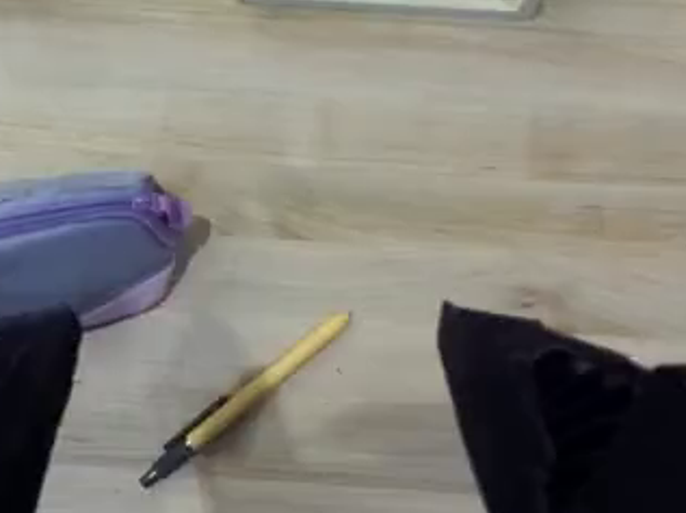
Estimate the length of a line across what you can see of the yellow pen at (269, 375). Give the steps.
Physical size ~ 14.5 cm
Opposite edges: (141, 479), (347, 314)
Apparent size = sqrt((347 - 141)**2 + (479 - 314)**2) = 264 px
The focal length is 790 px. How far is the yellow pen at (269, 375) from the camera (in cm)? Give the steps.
Distance = focal length * physical size / apparent size = 790 * 14.5 / 264 = 43.4 cm
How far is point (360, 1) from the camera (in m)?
0.488
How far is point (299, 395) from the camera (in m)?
0.442
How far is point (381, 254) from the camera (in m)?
0.460
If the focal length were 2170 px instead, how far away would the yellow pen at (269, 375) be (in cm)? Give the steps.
Distance = focal length * physical size / apparent size = 2170 * 14.5 / 264 = 119.2 cm
